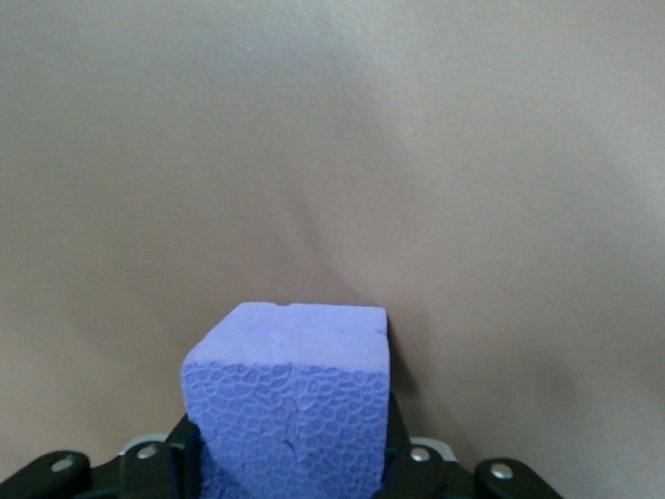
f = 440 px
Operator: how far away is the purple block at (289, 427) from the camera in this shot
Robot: The purple block at (289, 427) lies at roughly 0.123 meters from the camera.
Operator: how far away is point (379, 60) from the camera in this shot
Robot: Point (379, 60) lies at roughly 0.160 meters from the camera.
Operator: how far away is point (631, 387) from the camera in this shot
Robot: Point (631, 387) lies at roughly 0.163 meters from the camera.
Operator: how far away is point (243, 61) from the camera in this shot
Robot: Point (243, 61) lies at roughly 0.166 meters from the camera.
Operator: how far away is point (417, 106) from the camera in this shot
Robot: Point (417, 106) lies at roughly 0.160 meters from the camera.
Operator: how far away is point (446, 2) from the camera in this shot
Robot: Point (446, 2) lies at roughly 0.155 meters from the camera.
